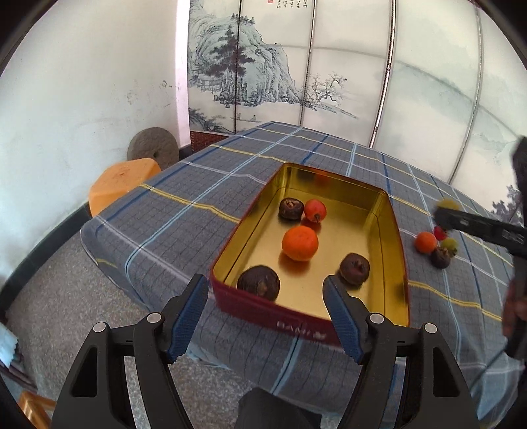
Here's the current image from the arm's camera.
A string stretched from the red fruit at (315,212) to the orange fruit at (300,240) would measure 7 centimetres.
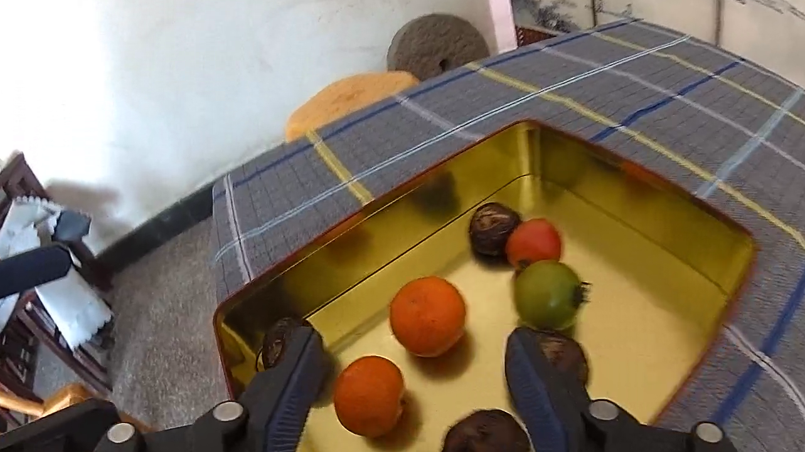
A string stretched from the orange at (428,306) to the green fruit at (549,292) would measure 6 centimetres.
